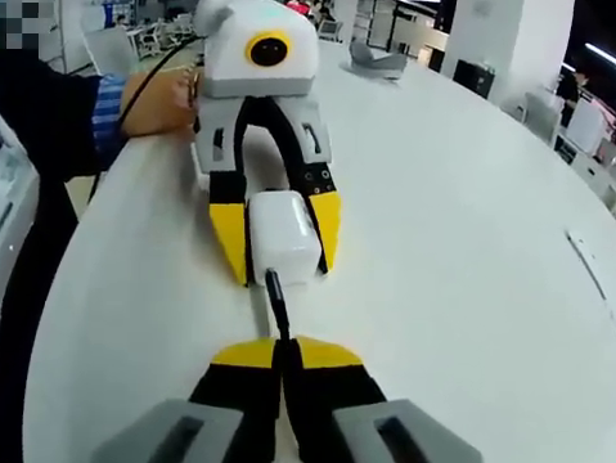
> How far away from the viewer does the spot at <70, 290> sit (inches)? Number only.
4.9
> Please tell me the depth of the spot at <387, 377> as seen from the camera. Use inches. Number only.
5.1
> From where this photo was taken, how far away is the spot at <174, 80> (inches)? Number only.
9.6
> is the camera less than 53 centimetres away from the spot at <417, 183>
Yep
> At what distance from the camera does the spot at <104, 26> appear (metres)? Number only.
3.106
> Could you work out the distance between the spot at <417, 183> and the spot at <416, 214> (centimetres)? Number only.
5.8
